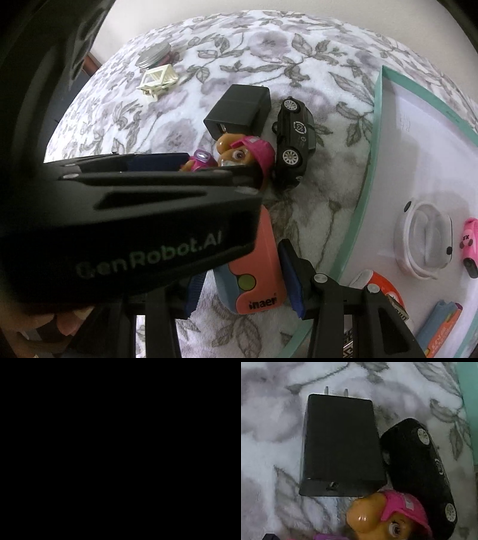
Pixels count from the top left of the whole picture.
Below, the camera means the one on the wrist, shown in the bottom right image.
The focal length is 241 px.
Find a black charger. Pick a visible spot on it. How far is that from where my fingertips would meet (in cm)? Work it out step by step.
Where the fingertips would meet: pixel (341, 539), depth: about 13.1 cm
Black charger: pixel (339, 447), depth: about 11.6 cm
Ahead = object depth - fingertip depth = 11.6 - 13.1 = -1.5 cm
Right of the fingertips: about -0.1 cm
Down from the fingertips: about -4.9 cm
Distance = sqrt(ahead^2 + right^2 + down^2) = sqrt((-1.5)^2 + (-0.1)^2 + (-4.9)^2) = 5.1 cm
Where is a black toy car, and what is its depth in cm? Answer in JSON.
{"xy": [421, 474], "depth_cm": 12.3}
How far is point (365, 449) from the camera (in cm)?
11.9
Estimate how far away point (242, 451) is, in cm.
13.0
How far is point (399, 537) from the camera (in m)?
0.108
